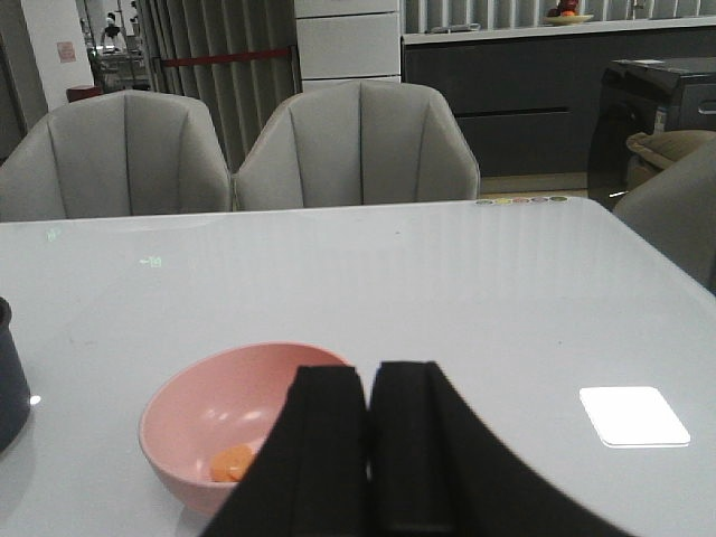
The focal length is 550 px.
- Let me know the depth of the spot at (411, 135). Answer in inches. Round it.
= 43
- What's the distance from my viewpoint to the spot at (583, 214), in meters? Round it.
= 0.78
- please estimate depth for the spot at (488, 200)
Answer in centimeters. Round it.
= 86
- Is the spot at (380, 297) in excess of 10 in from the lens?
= Yes.
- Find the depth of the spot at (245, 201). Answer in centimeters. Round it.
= 107
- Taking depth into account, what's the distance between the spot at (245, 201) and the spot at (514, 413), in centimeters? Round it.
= 77
